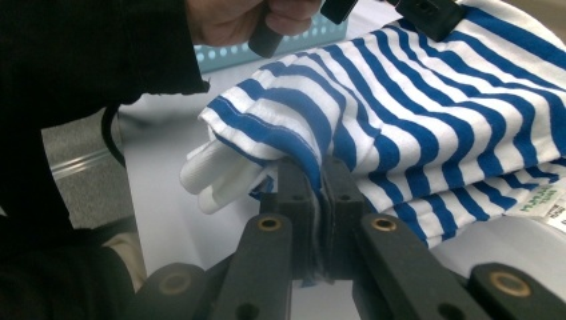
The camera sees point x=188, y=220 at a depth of 8.6 inches.
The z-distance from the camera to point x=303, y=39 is 16.1 inches.
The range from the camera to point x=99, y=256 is 12.4 inches.
